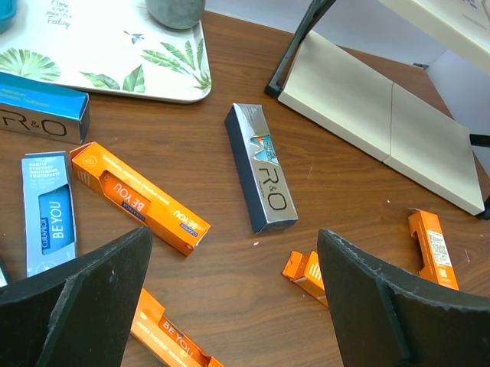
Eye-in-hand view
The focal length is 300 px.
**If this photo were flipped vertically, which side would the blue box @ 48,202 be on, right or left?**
Left.

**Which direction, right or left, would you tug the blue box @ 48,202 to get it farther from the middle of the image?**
Left.

